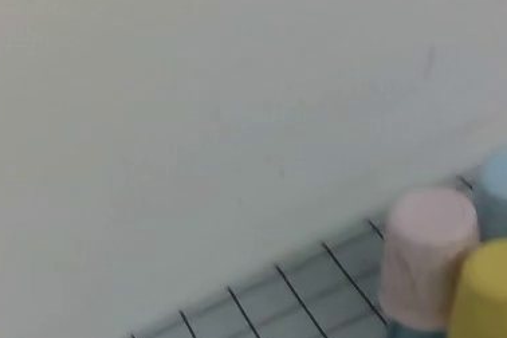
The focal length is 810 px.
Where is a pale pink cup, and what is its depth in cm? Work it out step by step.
Pixel: (432, 230)
Opposite edges: (419, 330), (438, 188)
Size in pixels = sqrt((438 - 419)^2 + (330 - 188)^2) = 143 px
Actual size ≈ 10.9 cm
Depth = focal length * actual size / size in pixels = 810 * 10.9 / 143 = 61.7 cm
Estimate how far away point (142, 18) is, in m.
0.57
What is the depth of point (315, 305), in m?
0.74
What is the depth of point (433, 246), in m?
0.56
